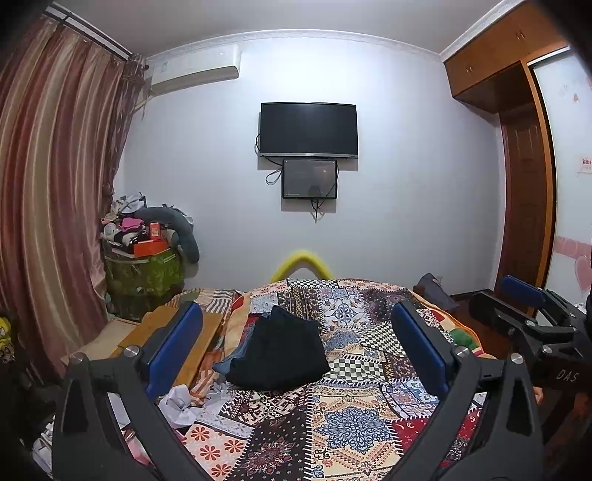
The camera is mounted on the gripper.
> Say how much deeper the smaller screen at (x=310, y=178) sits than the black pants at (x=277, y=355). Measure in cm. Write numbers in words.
Ninety-seven centimetres
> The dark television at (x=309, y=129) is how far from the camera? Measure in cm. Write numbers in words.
One hundred fifty centimetres
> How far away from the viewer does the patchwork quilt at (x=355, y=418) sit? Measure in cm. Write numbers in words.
Thirty-one centimetres
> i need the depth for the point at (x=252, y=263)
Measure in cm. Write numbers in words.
One hundred seventy-five centimetres
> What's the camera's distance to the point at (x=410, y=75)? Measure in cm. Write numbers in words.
One hundred forty-five centimetres
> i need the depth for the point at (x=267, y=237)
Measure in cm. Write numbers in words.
One hundred seventy-one centimetres
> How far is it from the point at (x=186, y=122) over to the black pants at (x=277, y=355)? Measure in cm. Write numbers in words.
One hundred eighty centimetres
